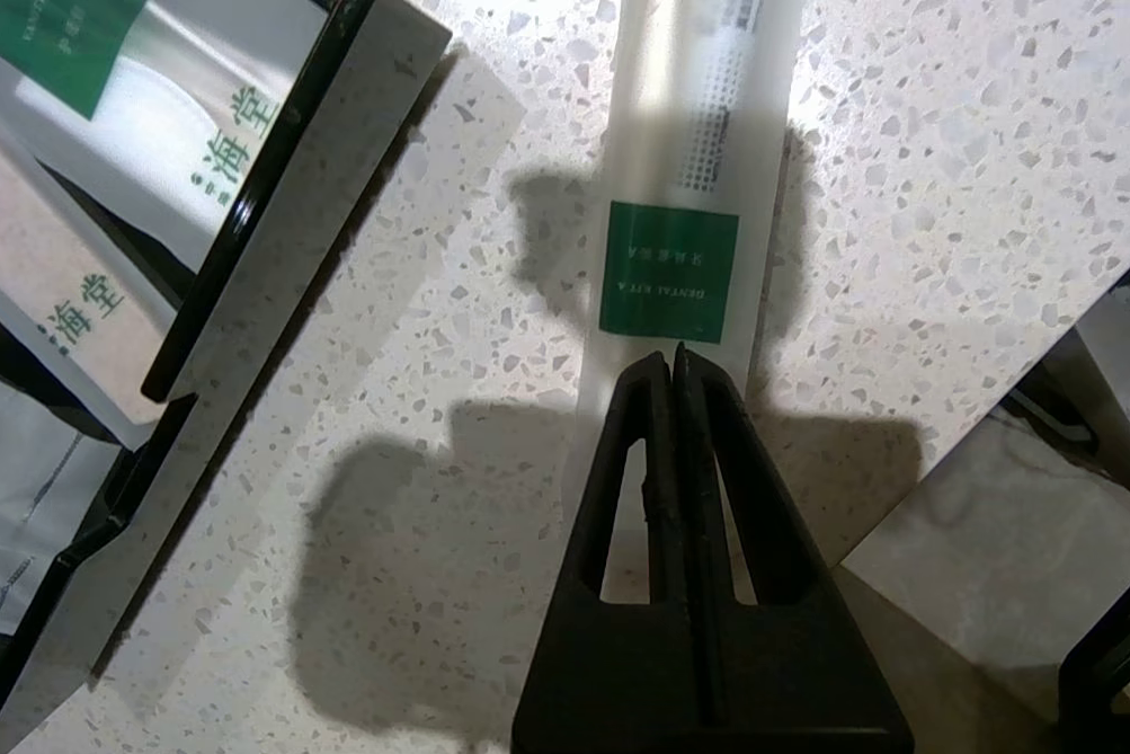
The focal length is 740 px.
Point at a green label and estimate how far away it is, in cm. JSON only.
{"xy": [670, 269], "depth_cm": 15.7}
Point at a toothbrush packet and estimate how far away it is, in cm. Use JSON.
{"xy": [695, 124], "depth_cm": 14.9}
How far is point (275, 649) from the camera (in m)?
0.21
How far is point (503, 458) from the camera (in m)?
0.19
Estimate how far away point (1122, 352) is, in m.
0.77
